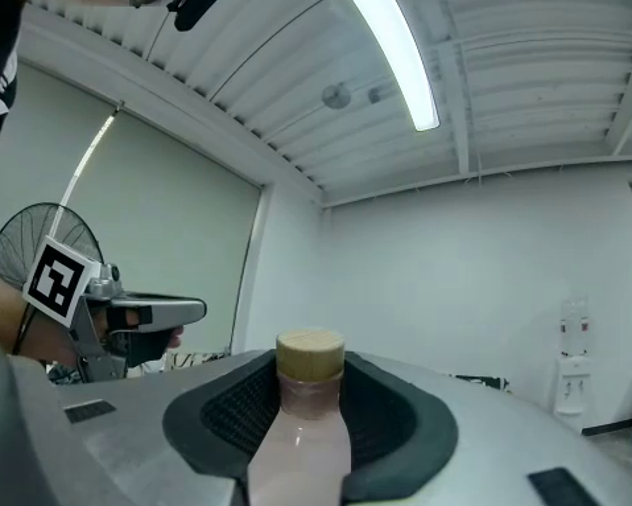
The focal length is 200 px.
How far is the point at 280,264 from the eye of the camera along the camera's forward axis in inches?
91.20

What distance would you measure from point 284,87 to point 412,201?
6.269 ft

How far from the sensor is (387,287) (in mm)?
2250

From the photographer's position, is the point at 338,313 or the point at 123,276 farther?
the point at 338,313

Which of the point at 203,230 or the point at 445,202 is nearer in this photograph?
the point at 203,230

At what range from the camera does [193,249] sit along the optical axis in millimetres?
1758

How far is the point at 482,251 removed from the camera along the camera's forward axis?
172.1 cm

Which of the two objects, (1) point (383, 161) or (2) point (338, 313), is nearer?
(1) point (383, 161)

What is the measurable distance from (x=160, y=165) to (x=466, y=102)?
9.235 feet

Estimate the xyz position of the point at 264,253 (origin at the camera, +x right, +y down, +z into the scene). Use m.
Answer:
(-0.565, -0.001, 2.148)

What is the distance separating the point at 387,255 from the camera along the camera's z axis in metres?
2.368

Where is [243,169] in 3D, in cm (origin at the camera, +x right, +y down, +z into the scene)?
(-86.7, -100.6, 222.7)

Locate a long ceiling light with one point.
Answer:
(389, 42)

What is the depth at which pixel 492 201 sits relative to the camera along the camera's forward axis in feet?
5.753

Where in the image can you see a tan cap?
[312, 350]

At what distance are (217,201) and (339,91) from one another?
157.8cm

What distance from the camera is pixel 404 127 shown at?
171.4 cm

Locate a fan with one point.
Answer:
(21, 249)

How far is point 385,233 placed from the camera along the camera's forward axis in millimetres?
2462

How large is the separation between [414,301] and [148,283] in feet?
8.543
